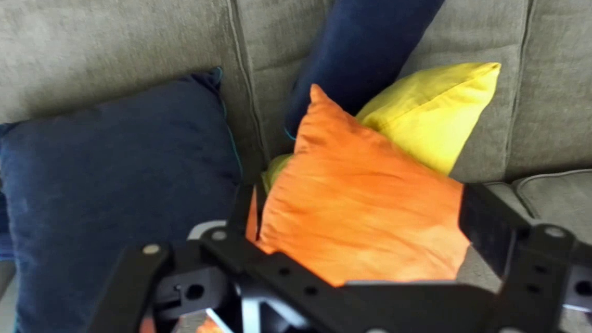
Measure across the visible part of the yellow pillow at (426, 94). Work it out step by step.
Real size ≈ 13.6 cm
Edge pixels: (399, 79), (476, 122)
Apparent size = √((476 − 399)² + (122 − 79)²) = 88 px
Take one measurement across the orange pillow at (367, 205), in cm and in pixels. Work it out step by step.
Real size ≈ 30.1 cm
Edge pixels: (286, 166), (465, 254)
Apparent size = √((465 − 286)² + (254 − 166)²) = 199 px
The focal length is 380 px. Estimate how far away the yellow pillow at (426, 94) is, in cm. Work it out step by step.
Depth = focal length × real size ÷ apparent size = 380 × 13.6 ÷ 88 = 58.7 cm
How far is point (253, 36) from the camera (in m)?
0.729
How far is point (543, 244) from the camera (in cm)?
11.0
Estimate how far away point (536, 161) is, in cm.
90.8
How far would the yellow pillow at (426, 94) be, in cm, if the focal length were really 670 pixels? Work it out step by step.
Depth = focal length × real size ÷ apparent size = 670 × 13.6 ÷ 88 = 103.5 cm
